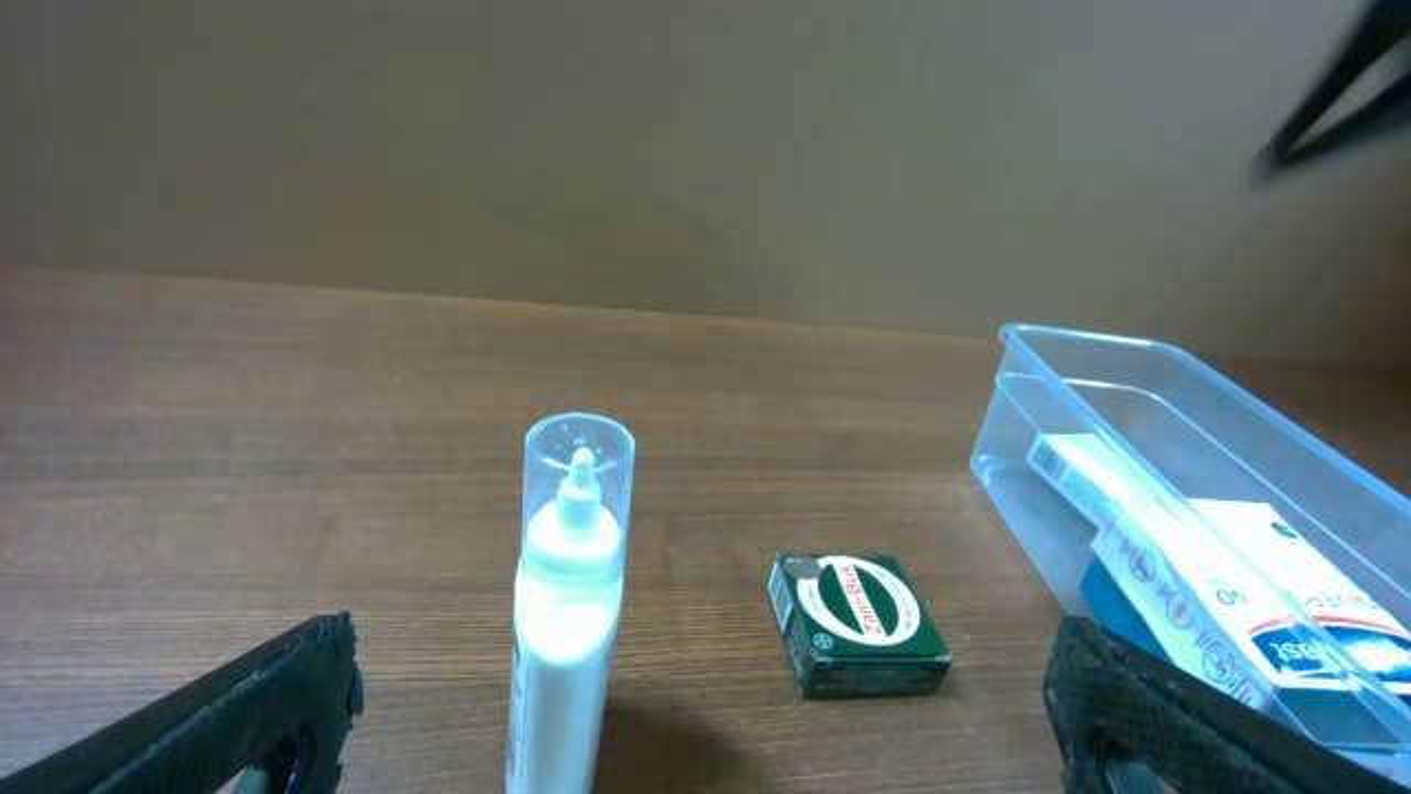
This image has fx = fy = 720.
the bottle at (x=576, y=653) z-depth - 18.1 centimetres.
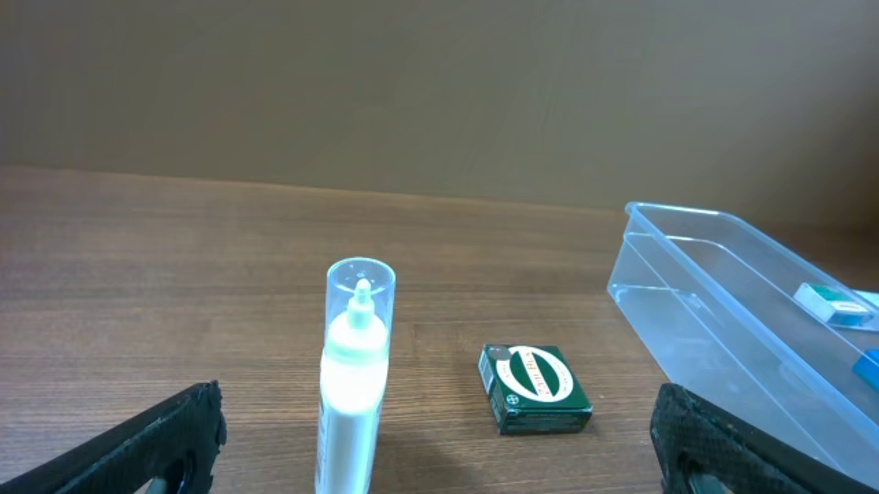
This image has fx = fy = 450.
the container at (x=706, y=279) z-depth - 33.0 centimetres.
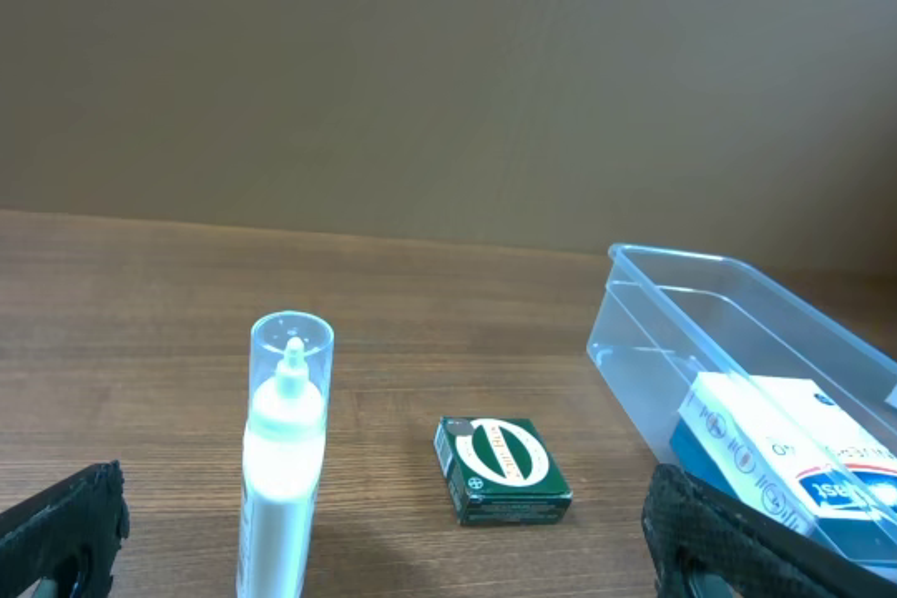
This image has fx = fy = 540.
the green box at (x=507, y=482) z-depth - 30.2 centimetres.
